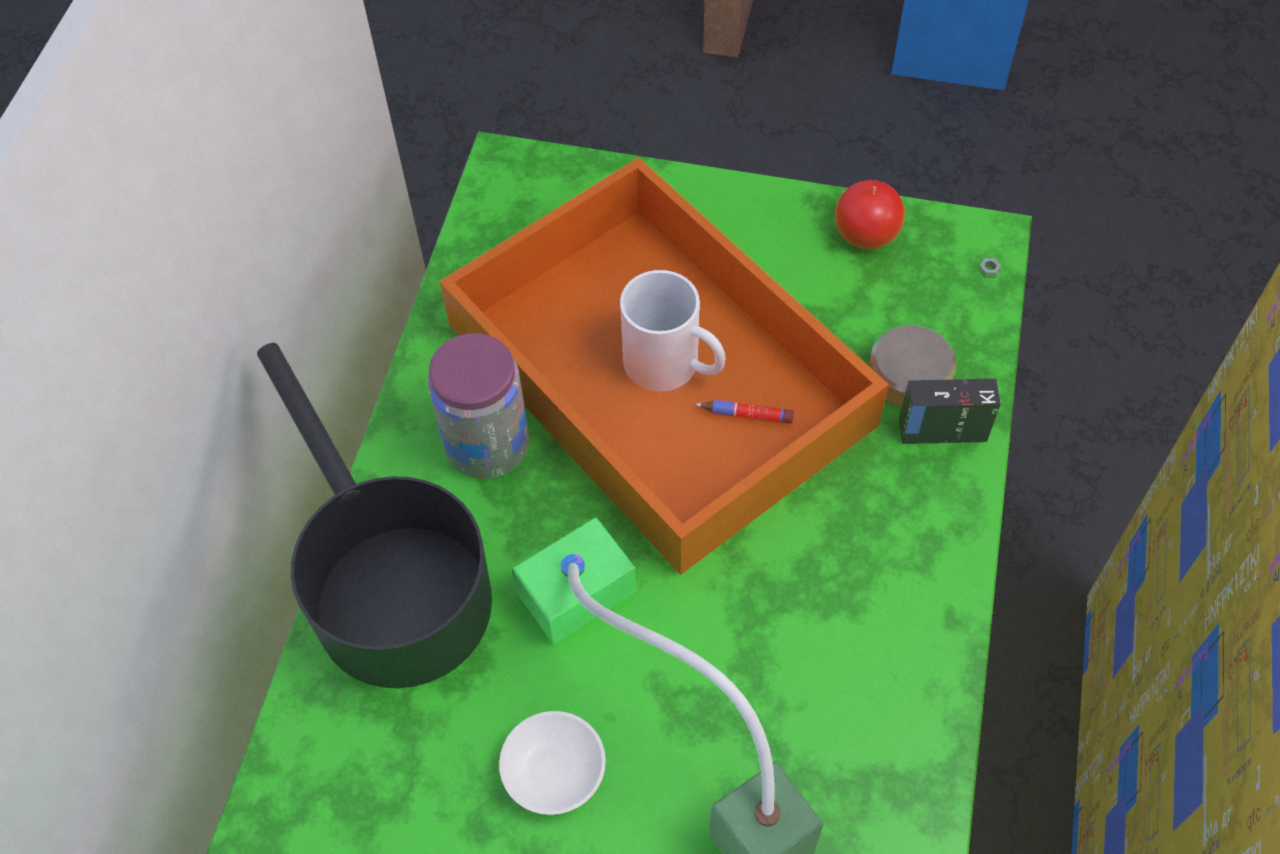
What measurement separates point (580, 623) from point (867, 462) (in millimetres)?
330

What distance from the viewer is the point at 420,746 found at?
1.27 m

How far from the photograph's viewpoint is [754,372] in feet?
4.83

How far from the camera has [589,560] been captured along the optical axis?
1303 millimetres

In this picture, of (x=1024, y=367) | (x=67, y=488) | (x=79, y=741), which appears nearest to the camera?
(x=67, y=488)

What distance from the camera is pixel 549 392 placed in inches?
54.19

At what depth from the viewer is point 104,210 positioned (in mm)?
1093

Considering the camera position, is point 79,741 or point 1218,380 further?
point 1218,380

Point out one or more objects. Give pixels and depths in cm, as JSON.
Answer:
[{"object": "can", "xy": [911, 358], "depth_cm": 143.8}, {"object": "jar", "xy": [478, 405], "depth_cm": 130.2}]

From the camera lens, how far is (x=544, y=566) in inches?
51.20

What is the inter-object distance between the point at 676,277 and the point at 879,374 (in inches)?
8.86

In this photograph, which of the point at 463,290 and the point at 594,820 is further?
the point at 463,290

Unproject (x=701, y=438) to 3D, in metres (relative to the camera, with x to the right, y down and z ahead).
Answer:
(0.061, 0.011, 1.430)

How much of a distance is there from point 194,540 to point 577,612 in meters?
0.38

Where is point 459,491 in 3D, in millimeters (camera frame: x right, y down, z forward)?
(-177, 63, 1407)

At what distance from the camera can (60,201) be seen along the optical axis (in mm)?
1032

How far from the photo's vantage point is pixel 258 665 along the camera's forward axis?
1.58m

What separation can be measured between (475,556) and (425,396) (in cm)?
19.9
